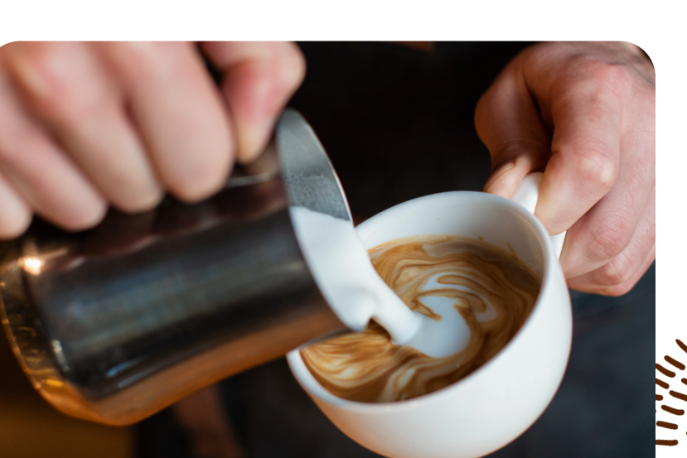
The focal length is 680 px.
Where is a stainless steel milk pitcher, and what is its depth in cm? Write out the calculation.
Pixel: (169, 290)
Edge pixels: (18, 359), (346, 205)
Size in pixels = sqrt((346 - 18)^2 + (359 - 205)^2) = 362 px
Actual size ≈ 10.7 cm
Distance = focal length * actual size / size in pixels = 680 * 10.7 / 362 = 20.1 cm
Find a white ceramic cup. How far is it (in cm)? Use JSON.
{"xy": [492, 383], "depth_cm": 21.4}
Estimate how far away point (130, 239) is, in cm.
19.7
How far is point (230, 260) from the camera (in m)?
0.193
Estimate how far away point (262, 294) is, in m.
0.196
